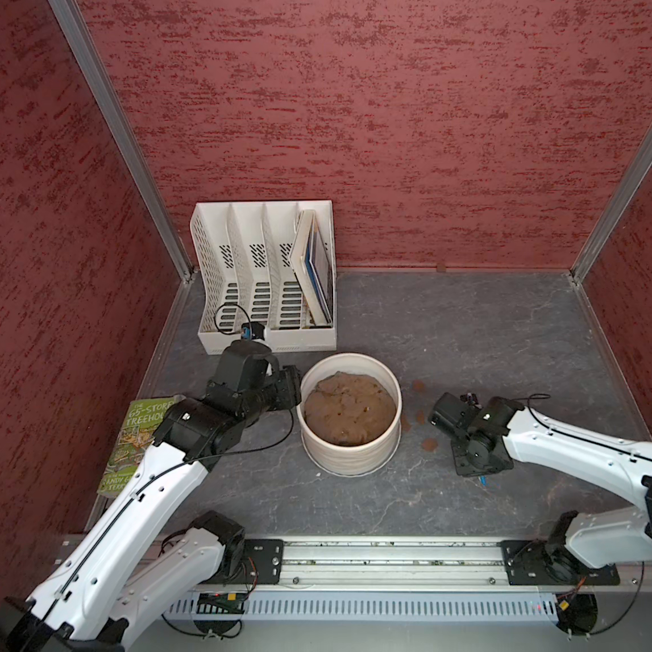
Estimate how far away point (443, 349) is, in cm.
106.1
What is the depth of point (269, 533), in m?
0.79
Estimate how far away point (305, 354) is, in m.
1.04
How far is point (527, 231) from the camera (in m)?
1.17
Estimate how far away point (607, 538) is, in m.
0.57
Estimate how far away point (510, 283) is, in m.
1.22
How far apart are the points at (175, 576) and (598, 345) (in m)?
1.07
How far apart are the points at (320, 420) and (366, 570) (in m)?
0.28
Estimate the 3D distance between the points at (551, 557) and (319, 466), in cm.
44.1
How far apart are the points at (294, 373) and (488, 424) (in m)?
0.31
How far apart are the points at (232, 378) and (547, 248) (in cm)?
102.4
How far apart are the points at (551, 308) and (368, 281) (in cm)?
52.1
